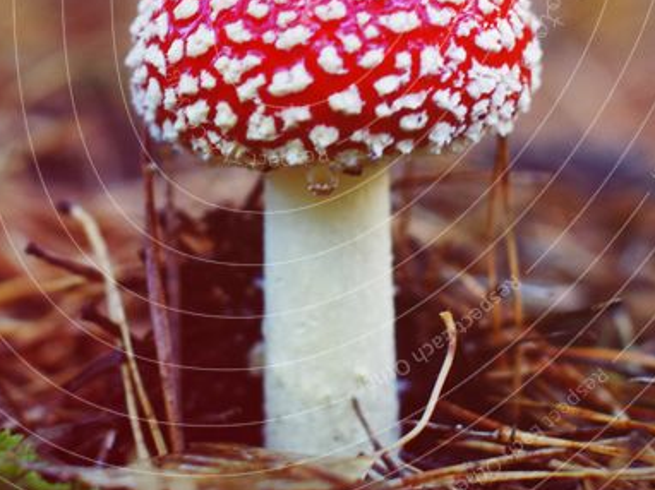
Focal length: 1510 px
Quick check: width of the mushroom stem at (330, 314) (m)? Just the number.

0.025

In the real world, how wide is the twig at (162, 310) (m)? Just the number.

0.004

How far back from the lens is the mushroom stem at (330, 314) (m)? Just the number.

0.299

